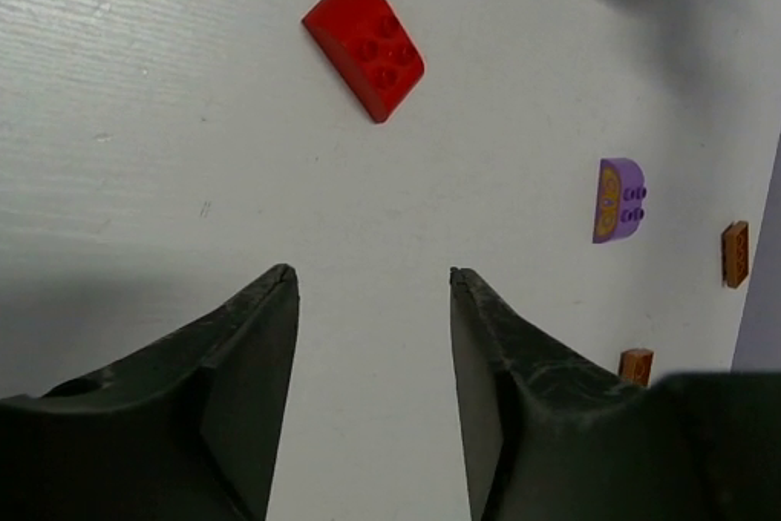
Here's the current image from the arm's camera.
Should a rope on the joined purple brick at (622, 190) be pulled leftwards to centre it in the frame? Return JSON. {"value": "yes"}
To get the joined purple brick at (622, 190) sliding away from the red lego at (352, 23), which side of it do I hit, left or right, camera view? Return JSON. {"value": "left"}
